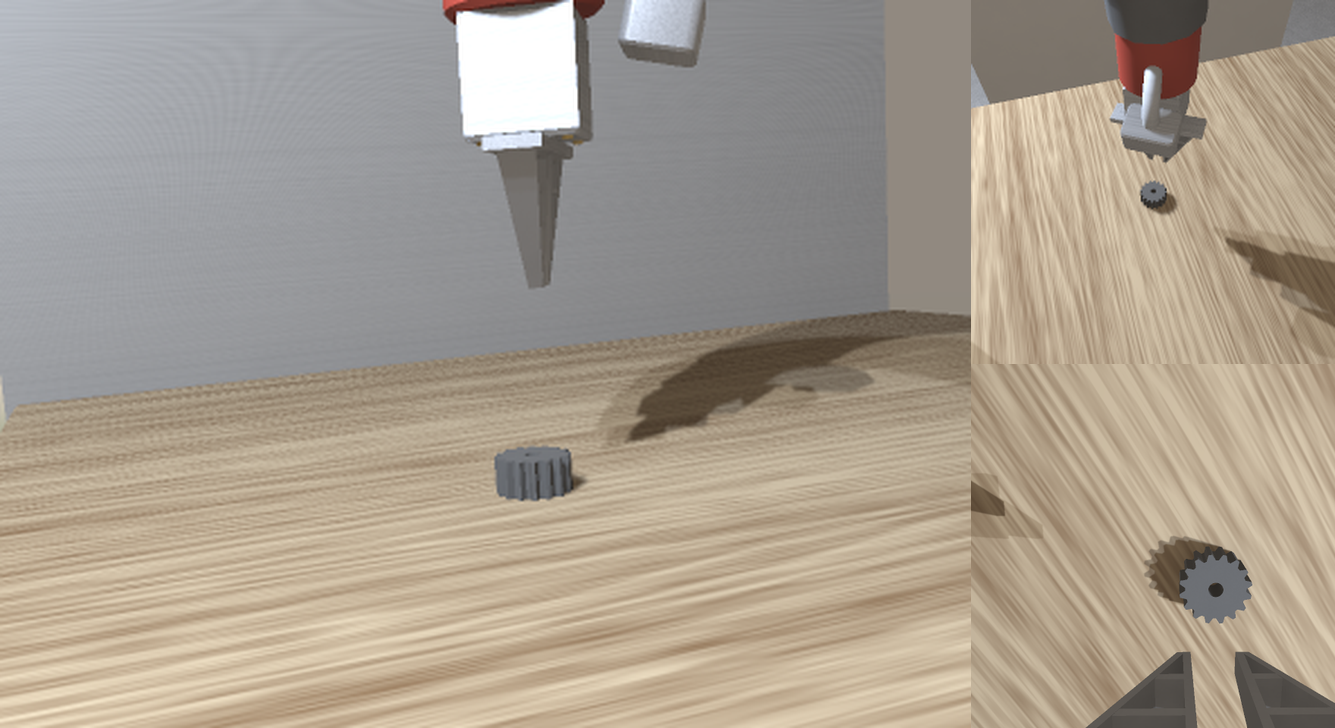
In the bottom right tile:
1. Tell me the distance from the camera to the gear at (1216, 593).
~17.8 centimetres
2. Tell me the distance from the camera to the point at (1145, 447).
~17.7 centimetres
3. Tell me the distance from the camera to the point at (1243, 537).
~18.4 centimetres
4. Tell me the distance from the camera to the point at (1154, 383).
~17.0 centimetres
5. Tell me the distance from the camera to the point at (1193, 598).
~17.5 centimetres
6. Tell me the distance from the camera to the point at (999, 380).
~17.4 centimetres
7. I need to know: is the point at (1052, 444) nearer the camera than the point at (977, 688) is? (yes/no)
Yes
